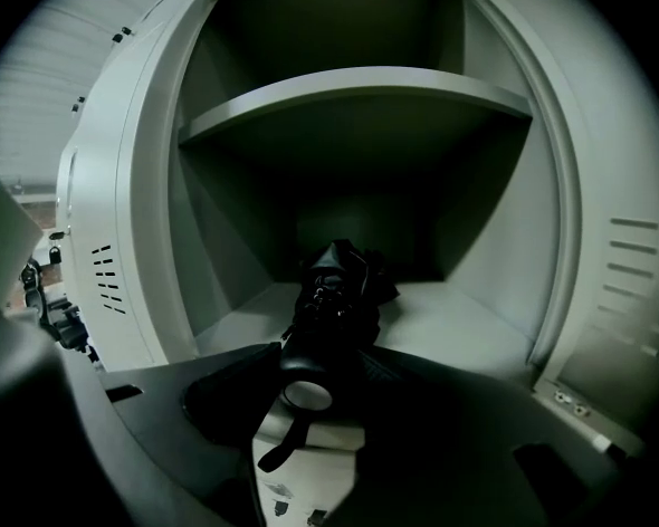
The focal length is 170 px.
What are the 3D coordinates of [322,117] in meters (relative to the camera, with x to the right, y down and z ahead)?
(-0.004, -0.124, 0.115)

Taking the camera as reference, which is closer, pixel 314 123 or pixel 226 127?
pixel 226 127

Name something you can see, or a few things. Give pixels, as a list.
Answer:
- locker (474, 333)

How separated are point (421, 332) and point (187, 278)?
0.228 m

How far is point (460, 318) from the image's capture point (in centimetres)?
15.3

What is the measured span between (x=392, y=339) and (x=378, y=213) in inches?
14.29

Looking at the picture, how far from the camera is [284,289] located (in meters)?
0.282

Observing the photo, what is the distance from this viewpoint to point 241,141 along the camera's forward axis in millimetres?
140

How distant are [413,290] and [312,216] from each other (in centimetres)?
32.3

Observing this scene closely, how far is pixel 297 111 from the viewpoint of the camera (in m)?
0.102

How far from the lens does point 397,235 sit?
17.23 inches

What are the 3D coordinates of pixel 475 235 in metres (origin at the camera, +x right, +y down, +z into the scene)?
(0.199, -0.037, 0.190)

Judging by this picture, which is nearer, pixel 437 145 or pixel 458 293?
pixel 437 145

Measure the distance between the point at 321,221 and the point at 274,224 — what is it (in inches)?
6.37

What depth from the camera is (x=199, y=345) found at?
0.123 metres

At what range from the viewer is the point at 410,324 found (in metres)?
0.160

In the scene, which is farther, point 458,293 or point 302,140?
point 458,293

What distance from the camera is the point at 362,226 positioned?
445mm
